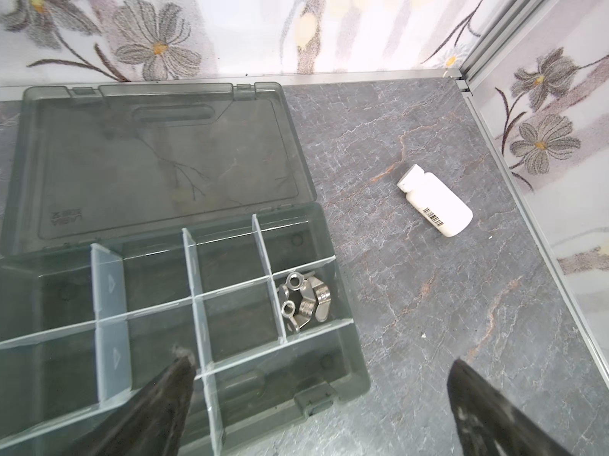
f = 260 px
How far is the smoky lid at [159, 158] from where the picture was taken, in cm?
31 cm
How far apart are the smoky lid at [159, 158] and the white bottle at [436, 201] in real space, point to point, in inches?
14 in
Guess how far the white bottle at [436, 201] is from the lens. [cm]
36 cm
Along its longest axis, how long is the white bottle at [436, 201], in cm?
11 cm
